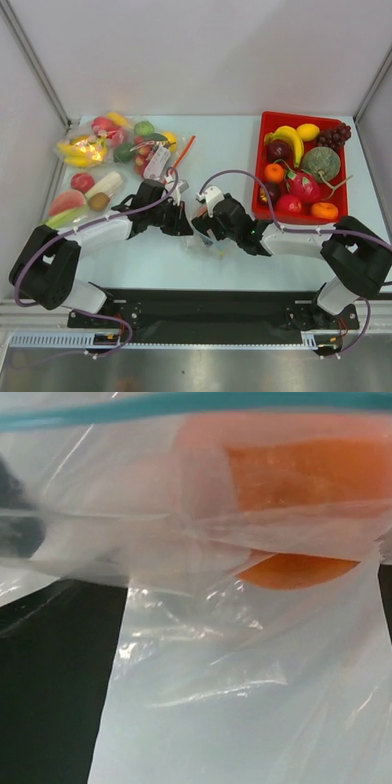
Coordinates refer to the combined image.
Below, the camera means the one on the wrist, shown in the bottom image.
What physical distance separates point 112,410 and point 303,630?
135mm

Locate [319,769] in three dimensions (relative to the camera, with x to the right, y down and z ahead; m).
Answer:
(0.056, 0.082, 0.201)

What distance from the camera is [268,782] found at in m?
0.203

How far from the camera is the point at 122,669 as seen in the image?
0.680 feet

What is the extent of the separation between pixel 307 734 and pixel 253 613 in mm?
63

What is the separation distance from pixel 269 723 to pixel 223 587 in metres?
0.067

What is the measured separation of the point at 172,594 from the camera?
0.196 metres

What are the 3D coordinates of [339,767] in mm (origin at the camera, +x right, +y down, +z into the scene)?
(65, 82, 200)

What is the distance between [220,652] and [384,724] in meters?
0.083

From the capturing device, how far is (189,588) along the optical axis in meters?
0.193

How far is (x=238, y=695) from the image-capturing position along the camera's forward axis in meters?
0.198

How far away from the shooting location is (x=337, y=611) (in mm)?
185

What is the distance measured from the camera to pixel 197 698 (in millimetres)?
201

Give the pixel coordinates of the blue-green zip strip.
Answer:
[224, 402]

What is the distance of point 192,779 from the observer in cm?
20.6
